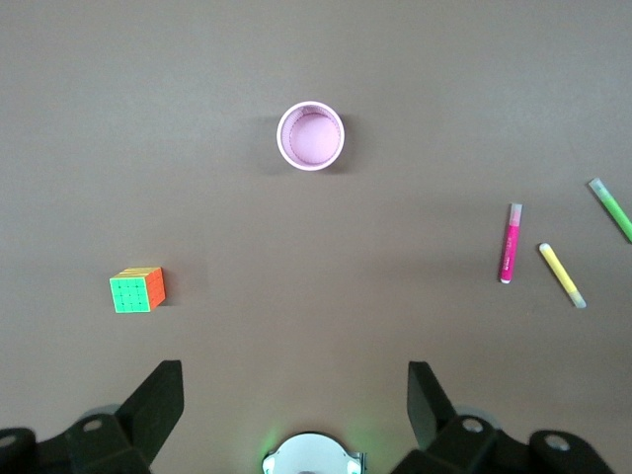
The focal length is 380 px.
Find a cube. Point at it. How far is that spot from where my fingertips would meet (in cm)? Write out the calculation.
Where the fingertips would meet: at (294, 385), depth ≈ 16.4 cm
Cube: at (136, 288), depth ≈ 60.8 cm
Ahead = object depth − fingertip depth = 60.8 − 16.4 = 44.4 cm
Right of the fingertips ≈ -28.0 cm
Down from the fingertips ≈ 1.4 cm
Total distance = √(ahead² + right² + down²) = √(44.4² + (-28.0)² + 1.4²) = 52.5 cm
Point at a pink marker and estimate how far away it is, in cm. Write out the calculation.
Pixel: (516, 207)
Opposite edges: (504, 283), (517, 204)
Size in the image = √((517 − 504)² + (283 − 204)²) = 80 px
Actual size ≈ 13.1 cm
Distance = focal length × actual size ÷ size in the image = 380 × 13.1 ÷ 80 = 62.2 cm
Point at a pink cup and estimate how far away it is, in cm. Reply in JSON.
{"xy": [310, 132], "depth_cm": 59.3}
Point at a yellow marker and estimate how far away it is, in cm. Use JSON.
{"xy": [547, 252], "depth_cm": 61.7}
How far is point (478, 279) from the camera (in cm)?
64.0
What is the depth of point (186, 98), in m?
0.595
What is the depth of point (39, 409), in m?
0.737
